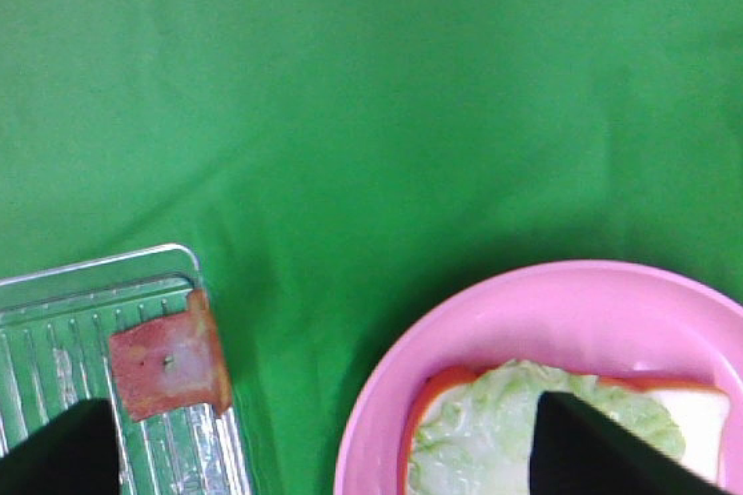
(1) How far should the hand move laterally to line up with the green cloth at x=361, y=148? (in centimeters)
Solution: Maybe 2.1 cm to the right.
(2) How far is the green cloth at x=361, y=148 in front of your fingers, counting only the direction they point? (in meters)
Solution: Looks like 0.205 m.
